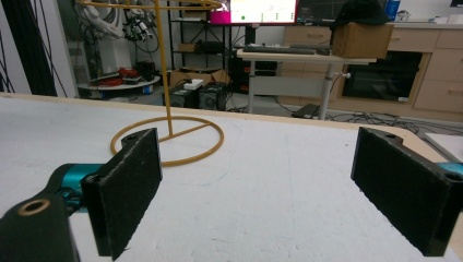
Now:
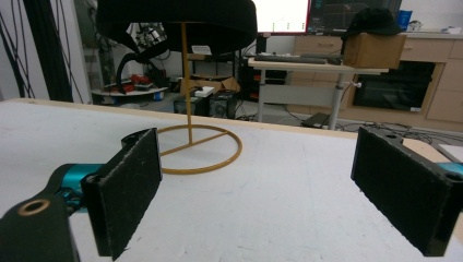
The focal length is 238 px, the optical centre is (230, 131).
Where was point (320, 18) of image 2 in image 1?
[309, 7]
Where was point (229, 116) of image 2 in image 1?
[219, 108]
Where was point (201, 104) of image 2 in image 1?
[190, 96]
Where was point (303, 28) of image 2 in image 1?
[291, 19]
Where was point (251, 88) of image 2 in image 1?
[241, 80]
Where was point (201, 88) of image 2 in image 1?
[190, 81]
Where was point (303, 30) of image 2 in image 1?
[292, 20]
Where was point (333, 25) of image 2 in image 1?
[322, 15]
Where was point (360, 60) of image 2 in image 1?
[349, 50]
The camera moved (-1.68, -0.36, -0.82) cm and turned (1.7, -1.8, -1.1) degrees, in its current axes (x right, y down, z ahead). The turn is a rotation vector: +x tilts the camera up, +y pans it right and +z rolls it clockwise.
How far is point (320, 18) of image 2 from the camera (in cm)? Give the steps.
Same point in image 1: (309, 7)
Lens distortion: small
Corrected for the turn = (309, 7) rotated by (-1.7, 1.8, 1.1) degrees = (318, 16)
Parallax in x = 318 − 320 = -2 px, too small to triangulate
Depth by eye ≈ 161.0 cm
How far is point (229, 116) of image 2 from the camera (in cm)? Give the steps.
Same point in image 1: (219, 108)
Lens distortion: small
Corrected for the turn = (219, 108) rotated by (-1.7, 1.8, 1.1) degrees = (227, 115)
Parallax in x = 227 − 229 = -2 px, too small to triangulate
Depth by eye ≈ 186.5 cm
